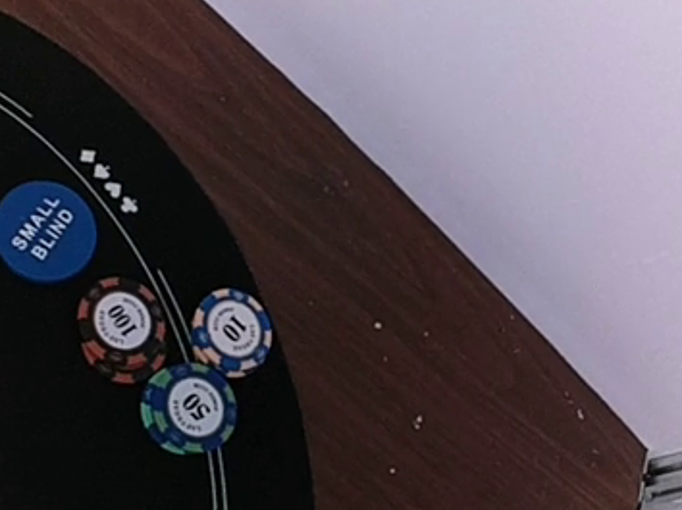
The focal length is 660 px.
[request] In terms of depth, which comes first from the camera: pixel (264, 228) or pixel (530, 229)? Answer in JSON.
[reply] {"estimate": "pixel (264, 228)"}
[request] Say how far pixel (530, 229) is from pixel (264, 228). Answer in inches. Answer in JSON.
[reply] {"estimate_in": 7.0}
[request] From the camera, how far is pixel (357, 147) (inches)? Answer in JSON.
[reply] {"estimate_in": 16.5}
